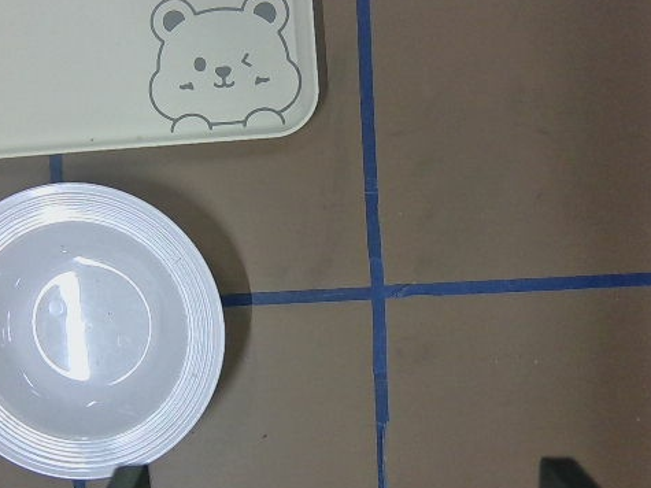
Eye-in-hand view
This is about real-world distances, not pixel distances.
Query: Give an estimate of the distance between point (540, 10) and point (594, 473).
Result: 356 mm
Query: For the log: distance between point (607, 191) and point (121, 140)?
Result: 372 mm
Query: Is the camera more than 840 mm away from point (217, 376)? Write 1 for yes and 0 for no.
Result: 0
